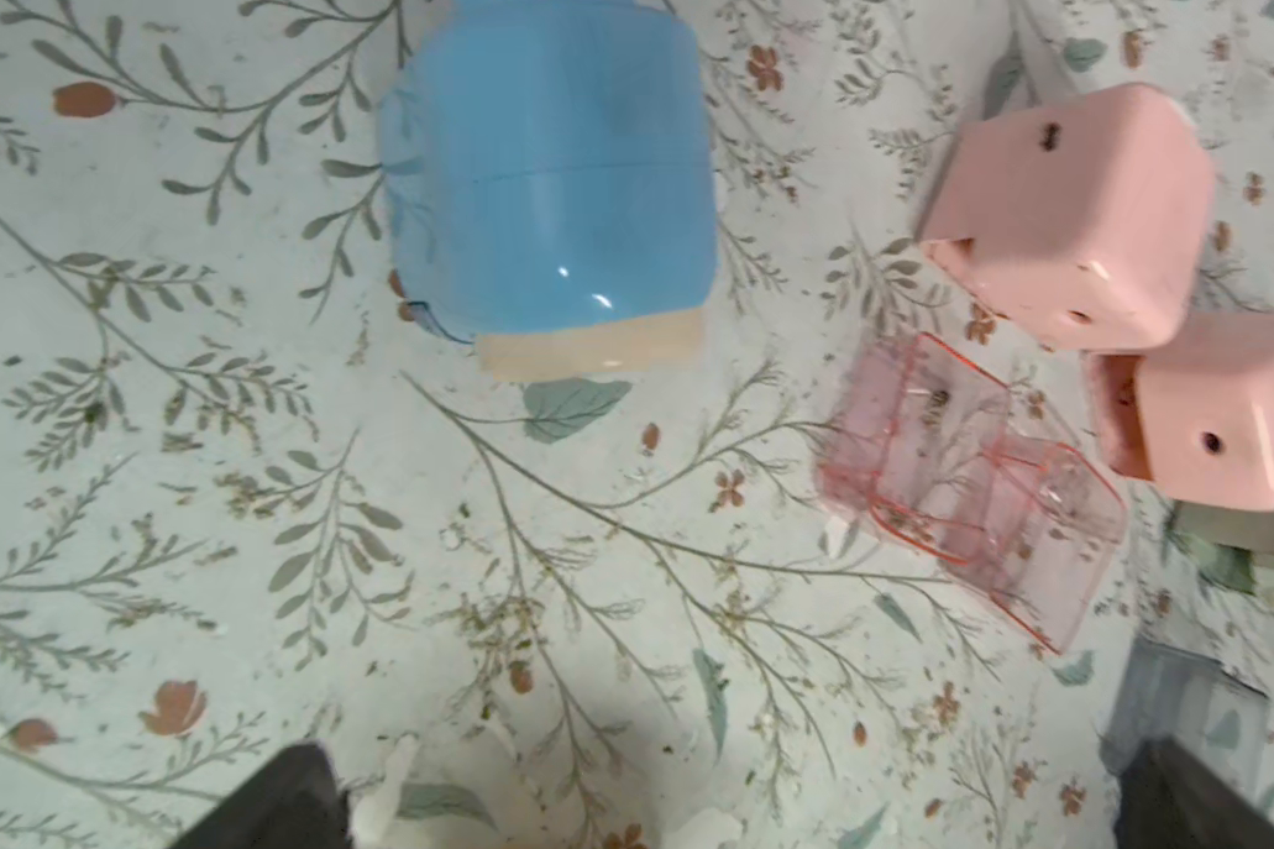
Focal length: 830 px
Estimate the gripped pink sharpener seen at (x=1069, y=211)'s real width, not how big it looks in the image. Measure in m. Roughly 0.087 metres
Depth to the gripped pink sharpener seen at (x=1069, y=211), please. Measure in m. Roughly 0.249 metres
